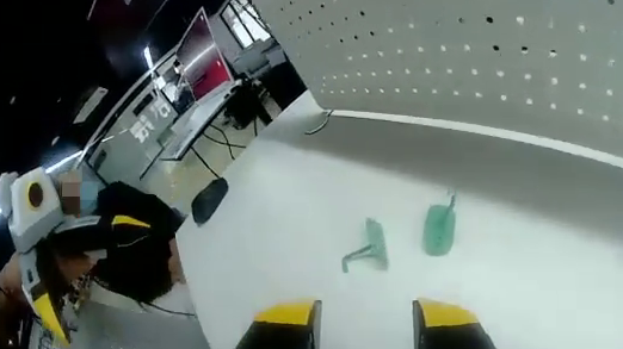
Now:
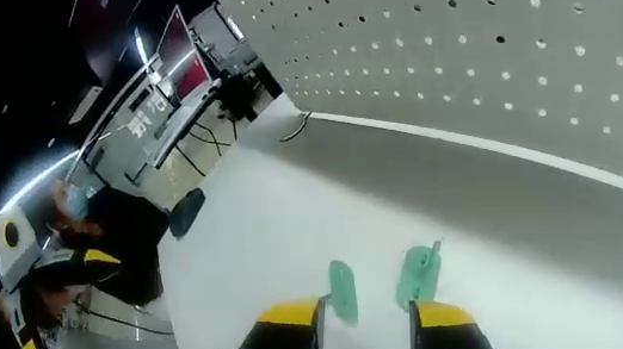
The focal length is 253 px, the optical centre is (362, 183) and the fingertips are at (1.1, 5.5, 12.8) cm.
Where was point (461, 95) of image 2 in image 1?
[468, 91]
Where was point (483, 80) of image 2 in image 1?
[487, 77]
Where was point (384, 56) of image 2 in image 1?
[403, 59]
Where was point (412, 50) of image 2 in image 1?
[425, 54]
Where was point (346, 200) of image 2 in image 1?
[371, 178]
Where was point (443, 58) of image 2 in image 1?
[451, 61]
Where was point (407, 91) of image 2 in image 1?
[419, 88]
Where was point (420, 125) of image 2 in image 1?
[431, 117]
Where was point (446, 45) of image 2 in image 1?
[454, 51]
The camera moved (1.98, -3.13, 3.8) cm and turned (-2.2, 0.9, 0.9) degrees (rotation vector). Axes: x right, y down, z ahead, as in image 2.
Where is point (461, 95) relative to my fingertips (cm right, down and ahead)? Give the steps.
Same point in image 1: (468, 91)
Lens distortion: too large to triangulate
Depth by eye ≈ 17.5 cm
Right of the camera ≈ 7.5 cm
Down from the camera ≈ -6.7 cm
From the fingertips = (right, down, depth) - fingertips = (7.5, -6.7, 17.5) - (1.1, 5.5, 12.8) = (6.4, -12.2, 4.7) cm
Between the fingers? no
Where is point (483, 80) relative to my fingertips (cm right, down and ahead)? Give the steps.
Same point in image 1: (487, 77)
Lens distortion: too large to triangulate
Depth by eye ≈ 14.9 cm
Right of the camera ≈ 8.3 cm
Down from the camera ≈ -7.1 cm
From the fingertips = (right, down, depth) - fingertips = (8.3, -7.1, 14.9) - (1.1, 5.5, 12.8) = (7.2, -12.6, 2.1) cm
Between the fingers? no
